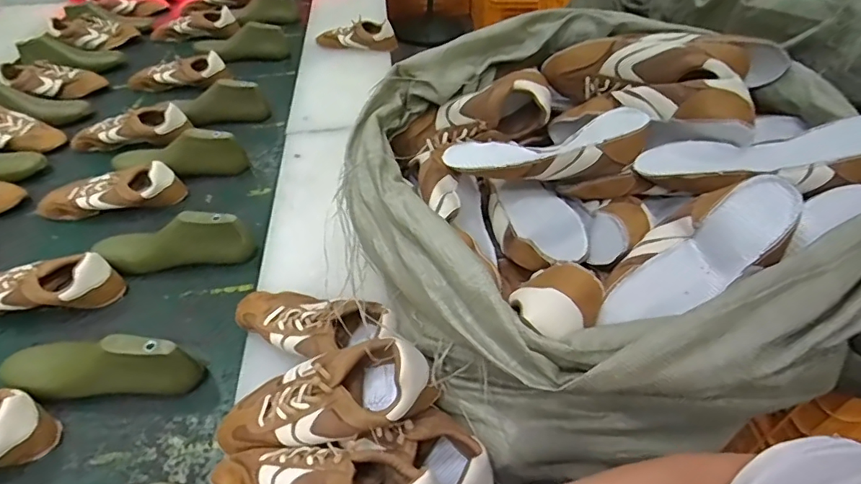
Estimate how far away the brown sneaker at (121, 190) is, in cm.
100.4
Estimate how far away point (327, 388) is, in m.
0.543
